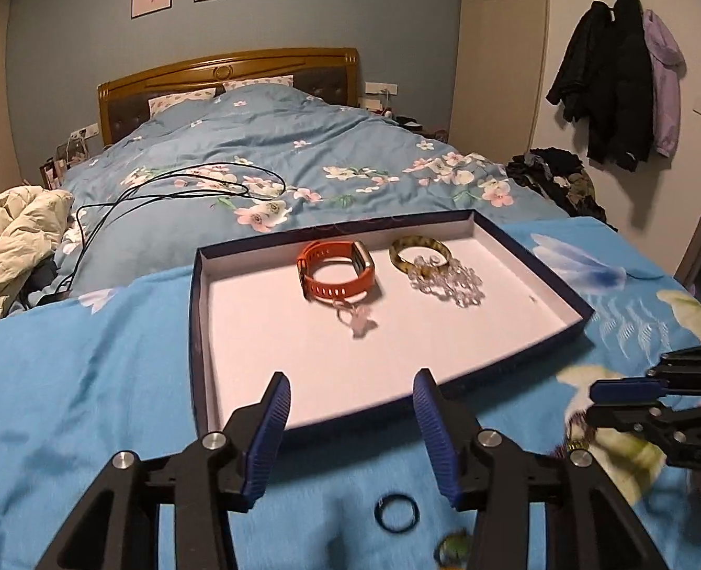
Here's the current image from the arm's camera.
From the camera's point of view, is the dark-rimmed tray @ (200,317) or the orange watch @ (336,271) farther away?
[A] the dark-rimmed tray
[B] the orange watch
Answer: [B] the orange watch
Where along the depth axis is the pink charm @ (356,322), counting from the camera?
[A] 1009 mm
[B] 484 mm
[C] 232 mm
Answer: [C] 232 mm
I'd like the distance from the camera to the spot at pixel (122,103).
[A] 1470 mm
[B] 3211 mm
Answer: [A] 1470 mm
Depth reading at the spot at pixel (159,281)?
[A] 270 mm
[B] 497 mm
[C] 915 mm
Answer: [A] 270 mm
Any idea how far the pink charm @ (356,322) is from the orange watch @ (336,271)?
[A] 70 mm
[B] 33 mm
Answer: [A] 70 mm
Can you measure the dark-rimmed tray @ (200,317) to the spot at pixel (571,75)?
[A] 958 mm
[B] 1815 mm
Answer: [B] 1815 mm
